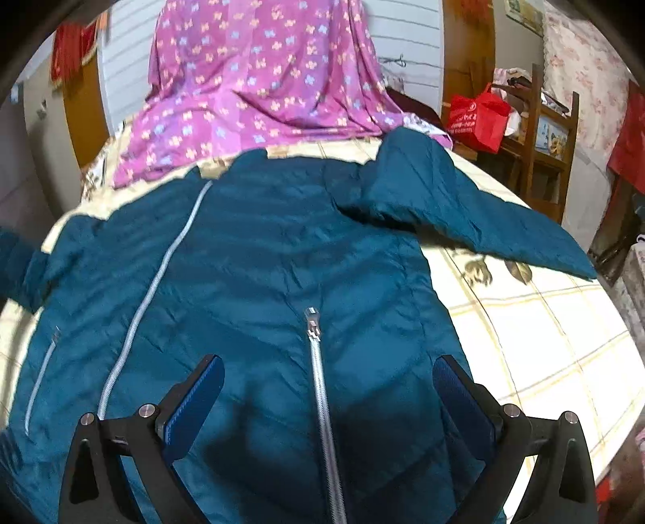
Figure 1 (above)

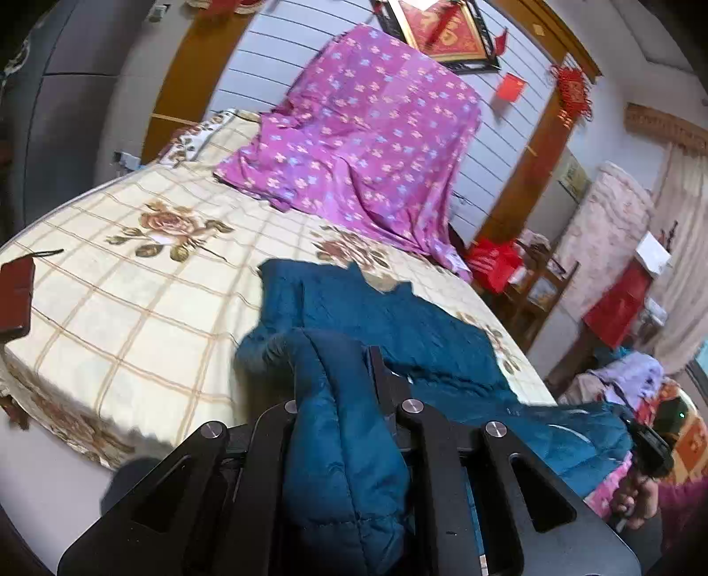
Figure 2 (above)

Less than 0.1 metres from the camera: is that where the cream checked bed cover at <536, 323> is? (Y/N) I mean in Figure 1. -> N
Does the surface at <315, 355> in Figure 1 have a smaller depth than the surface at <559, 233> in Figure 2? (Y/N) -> Y
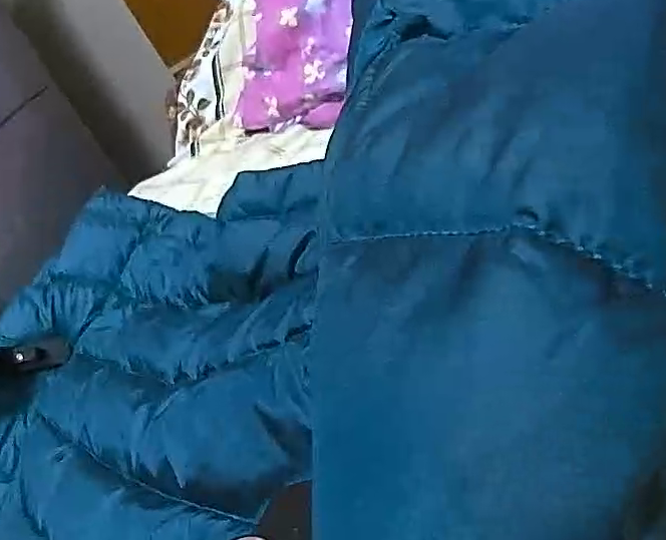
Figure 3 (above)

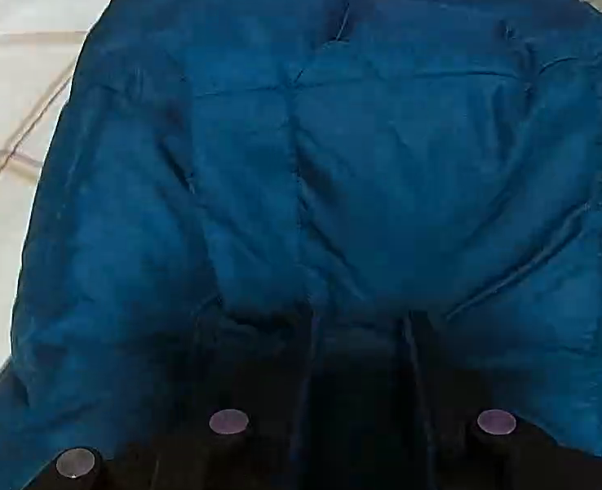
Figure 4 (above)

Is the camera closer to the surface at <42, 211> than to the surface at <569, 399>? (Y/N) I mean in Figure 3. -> N
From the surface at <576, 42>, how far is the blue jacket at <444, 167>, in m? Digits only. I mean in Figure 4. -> 0.085
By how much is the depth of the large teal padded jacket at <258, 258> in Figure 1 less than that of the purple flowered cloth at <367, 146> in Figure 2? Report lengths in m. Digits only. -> 0.931
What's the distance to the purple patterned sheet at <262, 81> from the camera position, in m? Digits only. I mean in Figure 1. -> 0.695
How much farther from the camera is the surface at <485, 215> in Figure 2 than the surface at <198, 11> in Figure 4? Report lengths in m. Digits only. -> 1.421
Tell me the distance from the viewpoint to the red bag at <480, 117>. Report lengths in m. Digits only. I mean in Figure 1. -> 0.717
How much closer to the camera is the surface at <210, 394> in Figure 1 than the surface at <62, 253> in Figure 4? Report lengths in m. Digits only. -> 0.027
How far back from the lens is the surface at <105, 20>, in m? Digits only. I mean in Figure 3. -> 1.731
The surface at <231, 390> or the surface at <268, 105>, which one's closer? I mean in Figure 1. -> surface at <231, 390>
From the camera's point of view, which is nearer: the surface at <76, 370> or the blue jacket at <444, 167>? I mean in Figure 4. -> surface at <76, 370>
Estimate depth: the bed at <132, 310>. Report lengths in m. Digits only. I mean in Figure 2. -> 0.294
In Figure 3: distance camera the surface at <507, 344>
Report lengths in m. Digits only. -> 0.069
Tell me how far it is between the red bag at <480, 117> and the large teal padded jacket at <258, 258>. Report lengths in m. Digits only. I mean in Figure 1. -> 1.107
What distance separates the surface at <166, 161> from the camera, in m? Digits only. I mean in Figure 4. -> 0.123
